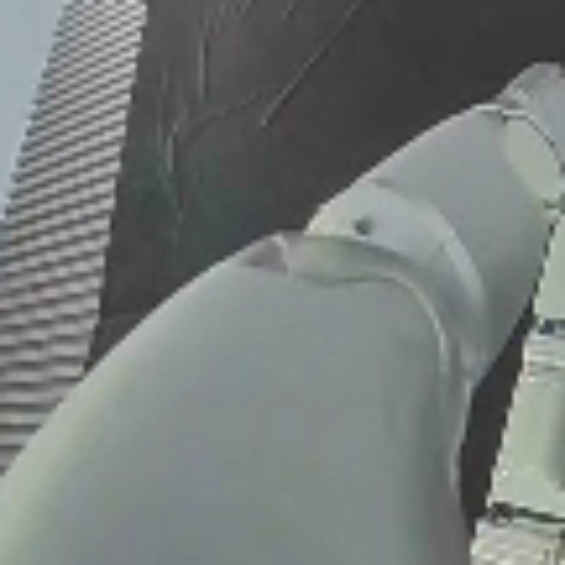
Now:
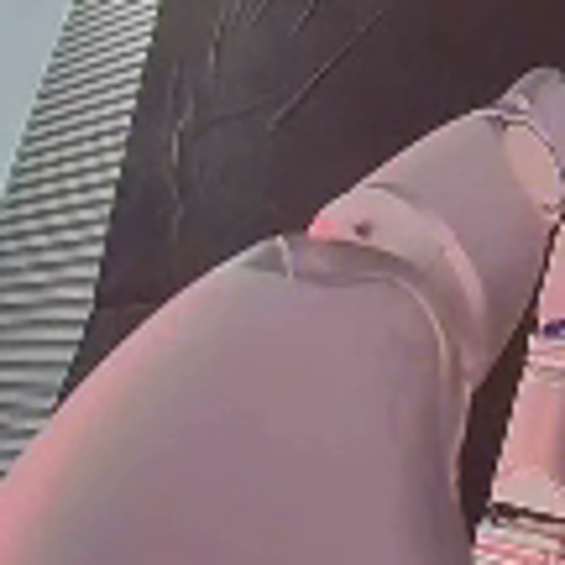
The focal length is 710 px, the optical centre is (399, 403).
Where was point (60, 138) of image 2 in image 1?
[55, 156]
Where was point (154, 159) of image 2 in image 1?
[149, 168]
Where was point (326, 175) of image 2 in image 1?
[322, 170]
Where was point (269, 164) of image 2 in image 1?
[265, 159]
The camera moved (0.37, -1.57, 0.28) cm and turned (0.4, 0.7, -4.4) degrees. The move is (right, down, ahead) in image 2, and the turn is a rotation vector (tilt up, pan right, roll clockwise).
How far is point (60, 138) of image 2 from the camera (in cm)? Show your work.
Same point in image 1: (55, 156)
Lens distortion: too large to triangulate
Depth by eye ≈ 133.6 cm
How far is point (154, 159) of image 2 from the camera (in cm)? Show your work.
Same point in image 1: (149, 168)
Lens distortion: too large to triangulate
Depth by eye ≈ 116.6 cm
